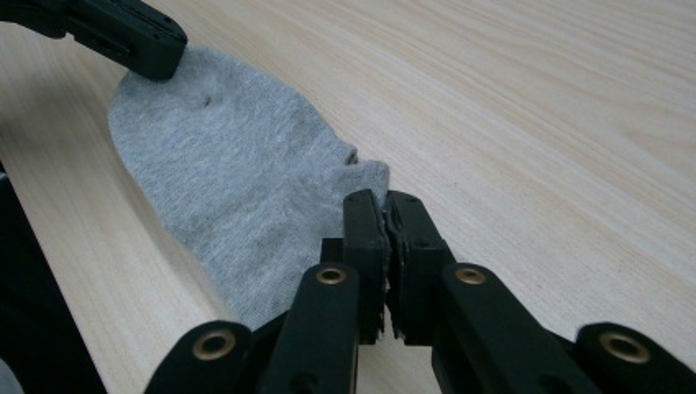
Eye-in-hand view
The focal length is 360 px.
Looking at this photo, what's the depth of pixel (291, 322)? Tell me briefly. Looking through the camera, pixel (291, 322) is about 2.3 inches away.
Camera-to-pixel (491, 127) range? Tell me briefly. Pixel (491, 127) has a depth from the camera of 7.1 inches.
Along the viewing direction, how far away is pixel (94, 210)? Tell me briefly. Pixel (94, 210) appears at a camera distance of 7.0 inches.
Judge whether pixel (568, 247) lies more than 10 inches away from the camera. no
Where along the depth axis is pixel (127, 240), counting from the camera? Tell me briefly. Along the camera's viewing axis, pixel (127, 240) is 6.6 inches out.
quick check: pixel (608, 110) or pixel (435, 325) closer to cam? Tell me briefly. From the camera's viewpoint, the closer of pixel (608, 110) and pixel (435, 325) is pixel (435, 325).
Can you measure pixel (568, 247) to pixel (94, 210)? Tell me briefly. The vector from pixel (568, 247) to pixel (94, 210) has a length of 8.8 inches.
